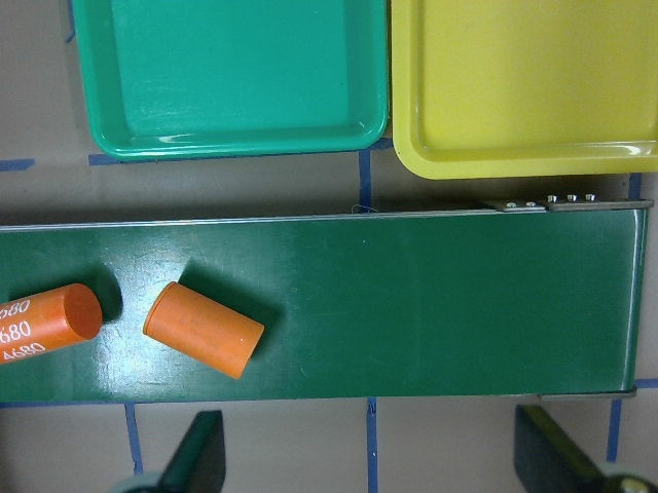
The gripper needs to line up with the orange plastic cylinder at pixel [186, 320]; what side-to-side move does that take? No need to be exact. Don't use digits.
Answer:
Left twelve centimetres
